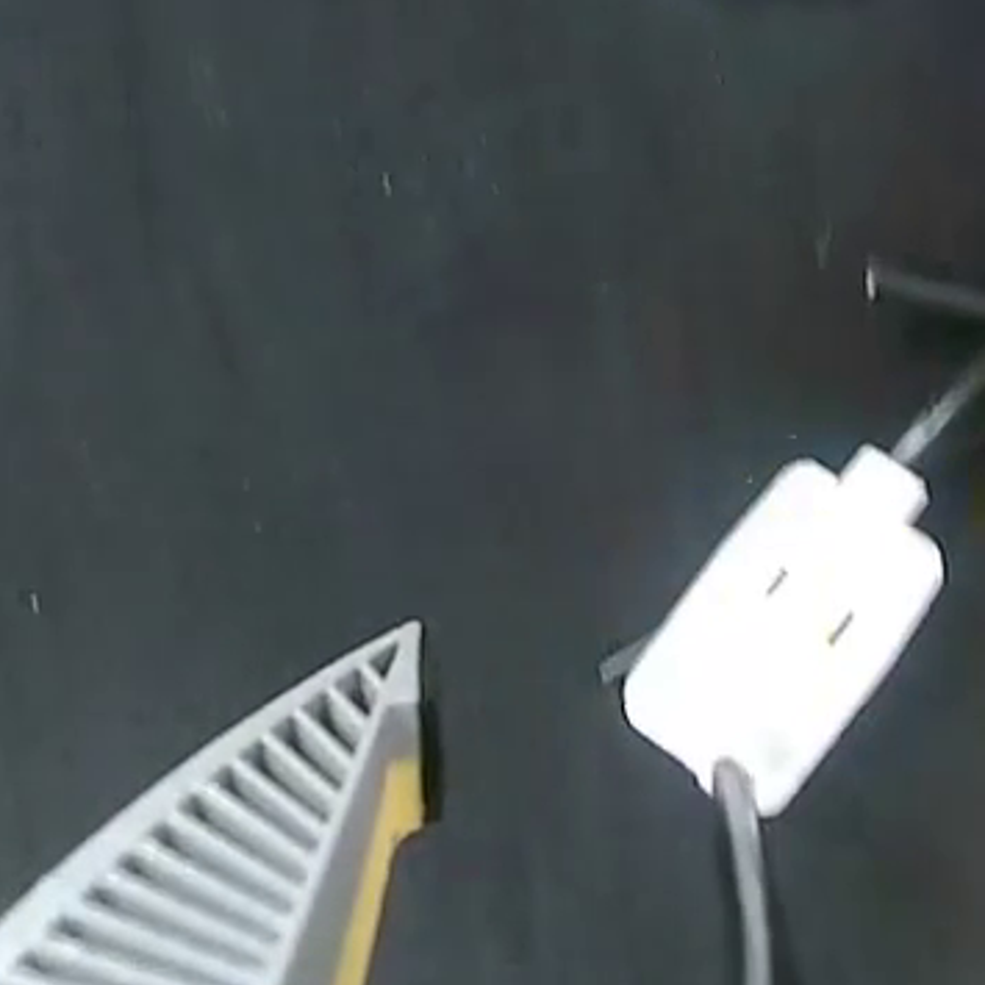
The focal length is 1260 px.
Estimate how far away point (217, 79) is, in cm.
23.4
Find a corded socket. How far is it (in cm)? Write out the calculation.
Pixel: (822, 595)
Edges: (683, 765), (909, 469)
Apparent span = √((909 - 683)² + (765 - 469)²) = 372 px
Actual span ≈ 5.9 cm
Depth = focal length · actual span / apparent span = 1260 · 5.9 / 372 = 20.0 cm
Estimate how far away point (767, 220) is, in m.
0.219
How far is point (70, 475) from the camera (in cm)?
23.2
